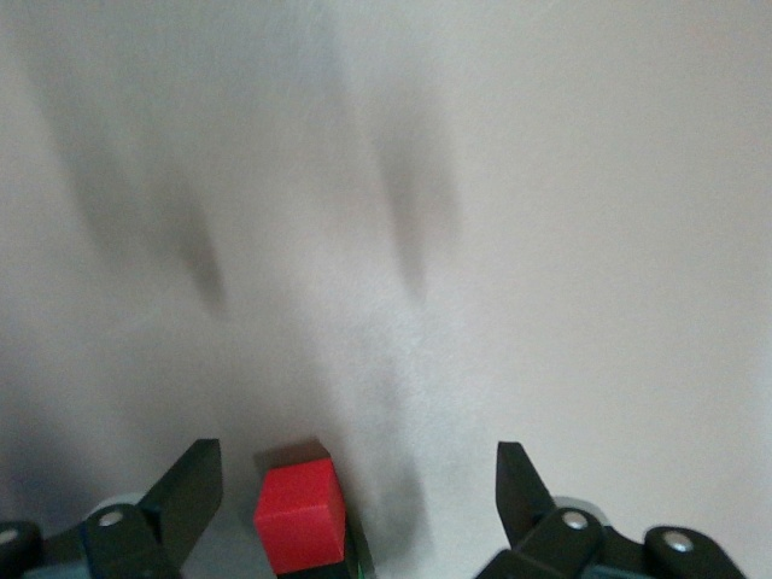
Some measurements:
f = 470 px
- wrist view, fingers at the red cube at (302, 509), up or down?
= down
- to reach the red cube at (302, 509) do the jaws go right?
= No
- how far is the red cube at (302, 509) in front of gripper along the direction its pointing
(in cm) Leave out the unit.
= 3.0
